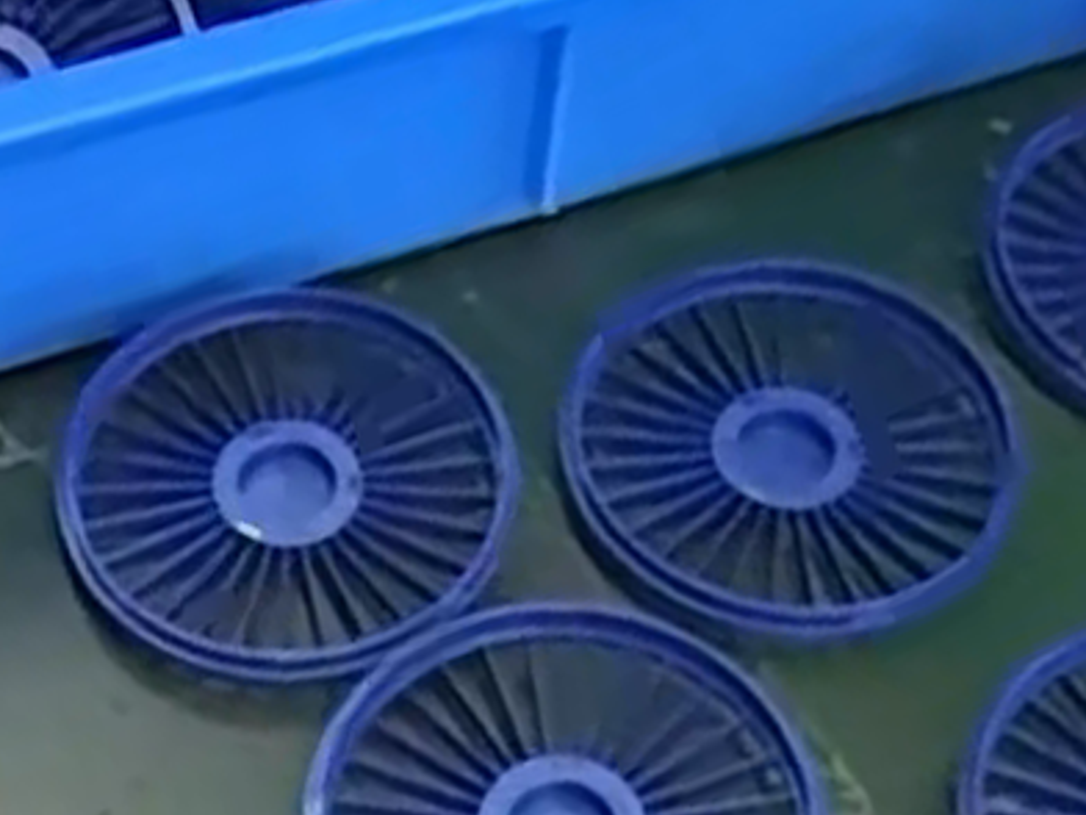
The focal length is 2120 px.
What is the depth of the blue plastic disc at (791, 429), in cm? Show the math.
Endpoints: (558, 451), (1021, 451)
True size ≈ 9.2 cm
Size in the image = 1021 - 558 = 463 px
Depth = focal length · true size / size in the image = 2120 · 9.2 / 463 = 42.1 cm
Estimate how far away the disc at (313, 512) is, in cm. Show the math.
Endpoints: (53, 486), (519, 486)
True size ≈ 9.2 cm
Size in the image = 519 - 53 = 466 px
Depth = focal length · true size / size in the image = 2120 · 9.2 / 466 = 41.9 cm
